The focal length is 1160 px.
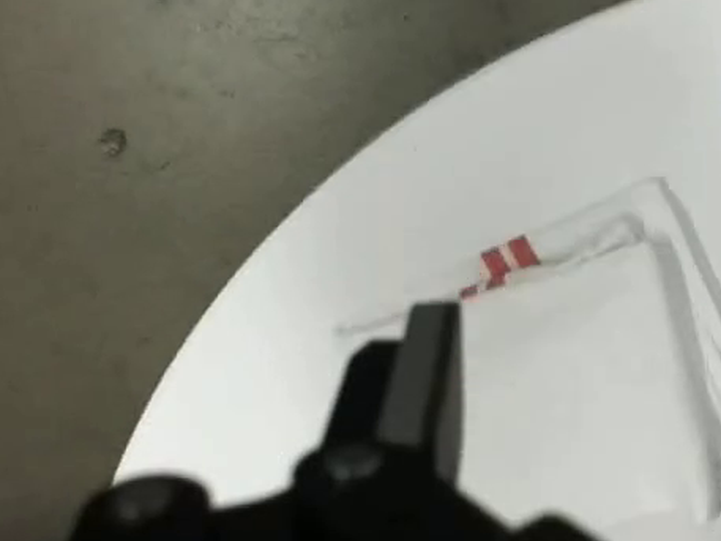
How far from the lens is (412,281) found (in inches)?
22.49

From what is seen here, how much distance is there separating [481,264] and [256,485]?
0.167 meters

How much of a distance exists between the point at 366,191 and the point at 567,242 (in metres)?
0.100

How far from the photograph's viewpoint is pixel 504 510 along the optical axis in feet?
1.891

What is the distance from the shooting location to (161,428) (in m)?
0.617

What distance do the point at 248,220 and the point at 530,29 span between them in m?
0.381

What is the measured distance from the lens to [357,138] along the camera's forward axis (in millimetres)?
1293

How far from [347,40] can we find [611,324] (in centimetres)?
79.2

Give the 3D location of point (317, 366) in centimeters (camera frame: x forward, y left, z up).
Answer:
(59.1, 2.0, -4.8)

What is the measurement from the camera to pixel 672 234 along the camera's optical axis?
0.531 metres

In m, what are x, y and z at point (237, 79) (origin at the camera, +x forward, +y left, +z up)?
(1.299, 0.131, 0.210)

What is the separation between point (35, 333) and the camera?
4.622 ft

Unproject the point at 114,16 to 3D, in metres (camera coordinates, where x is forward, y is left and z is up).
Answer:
(1.304, 0.261, 0.276)

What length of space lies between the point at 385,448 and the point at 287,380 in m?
0.480

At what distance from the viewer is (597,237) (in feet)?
1.765

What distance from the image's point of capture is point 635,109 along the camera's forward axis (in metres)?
0.536

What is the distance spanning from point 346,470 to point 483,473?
0.469 m

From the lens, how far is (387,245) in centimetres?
57.0
